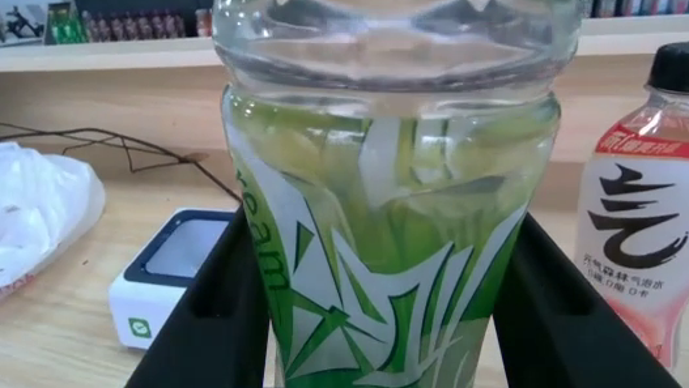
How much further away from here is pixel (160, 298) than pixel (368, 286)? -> 23.0 centimetres
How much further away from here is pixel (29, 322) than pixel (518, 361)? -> 29.3 centimetres
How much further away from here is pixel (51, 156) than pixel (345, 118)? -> 46.9 centimetres
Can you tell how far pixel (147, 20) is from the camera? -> 205.2 centimetres
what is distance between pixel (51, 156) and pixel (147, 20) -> 179.3 centimetres
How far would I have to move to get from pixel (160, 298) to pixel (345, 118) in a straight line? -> 28.7 centimetres
